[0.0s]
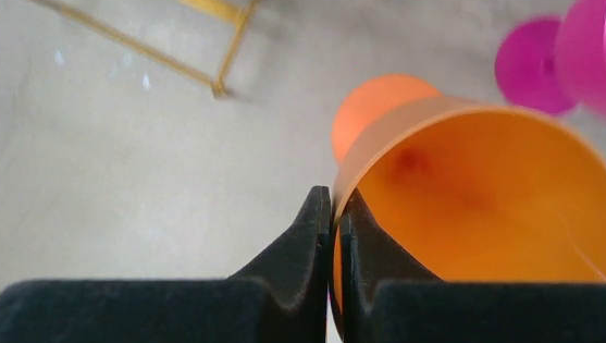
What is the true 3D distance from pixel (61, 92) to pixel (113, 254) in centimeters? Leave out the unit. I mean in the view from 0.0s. 13.3
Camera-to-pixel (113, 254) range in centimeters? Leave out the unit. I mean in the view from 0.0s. 39.0
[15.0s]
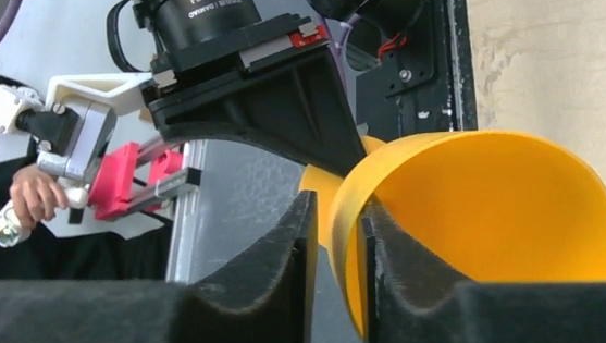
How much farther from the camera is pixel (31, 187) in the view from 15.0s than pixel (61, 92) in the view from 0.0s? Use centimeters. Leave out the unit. 56.3
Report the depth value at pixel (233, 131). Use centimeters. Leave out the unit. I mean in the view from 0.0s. 36.4
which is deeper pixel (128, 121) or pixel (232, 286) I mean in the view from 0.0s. pixel (128, 121)
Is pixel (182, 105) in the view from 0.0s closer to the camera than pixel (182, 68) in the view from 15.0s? No.
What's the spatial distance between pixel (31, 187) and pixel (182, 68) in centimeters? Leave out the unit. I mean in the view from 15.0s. 84.7
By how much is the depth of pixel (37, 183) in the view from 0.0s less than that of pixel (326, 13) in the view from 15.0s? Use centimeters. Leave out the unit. 6.5
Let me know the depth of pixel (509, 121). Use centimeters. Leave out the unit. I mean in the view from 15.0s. 40.2
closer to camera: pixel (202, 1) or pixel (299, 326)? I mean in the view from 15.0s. pixel (299, 326)
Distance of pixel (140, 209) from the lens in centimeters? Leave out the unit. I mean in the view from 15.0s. 101.0
